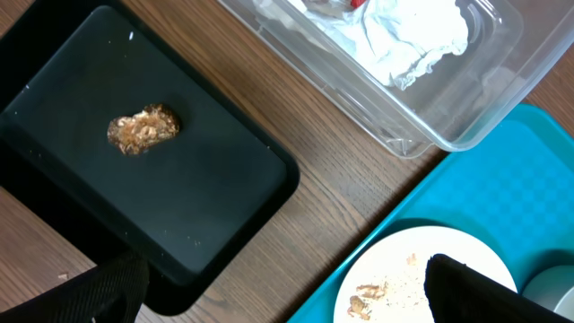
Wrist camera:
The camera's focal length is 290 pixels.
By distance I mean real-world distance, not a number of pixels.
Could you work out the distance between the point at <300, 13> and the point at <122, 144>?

0.202 m.

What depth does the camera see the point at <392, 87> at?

0.297 m.

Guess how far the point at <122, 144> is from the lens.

0.274 m.

